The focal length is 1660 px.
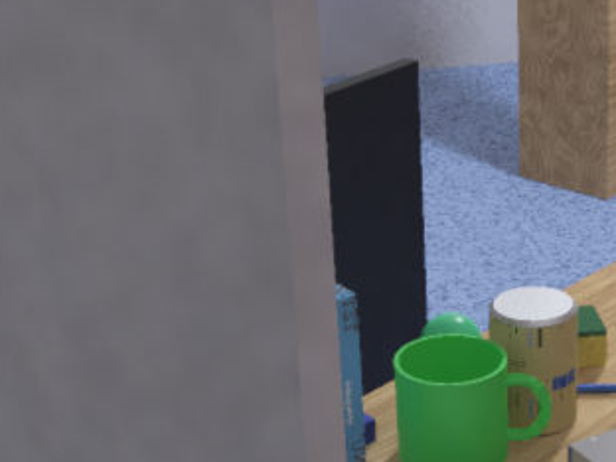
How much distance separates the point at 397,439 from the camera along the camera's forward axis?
1377 mm

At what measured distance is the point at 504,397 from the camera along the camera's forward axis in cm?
133.9

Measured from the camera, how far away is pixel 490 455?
1.340 metres

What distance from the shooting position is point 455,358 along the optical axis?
4.574 ft

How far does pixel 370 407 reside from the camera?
1.462m

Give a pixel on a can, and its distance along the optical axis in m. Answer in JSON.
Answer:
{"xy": [538, 352], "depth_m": 1.359}

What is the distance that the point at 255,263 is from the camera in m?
0.579

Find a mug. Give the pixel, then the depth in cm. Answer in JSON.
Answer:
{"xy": [459, 411], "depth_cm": 131.4}

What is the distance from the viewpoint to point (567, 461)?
1.340 meters
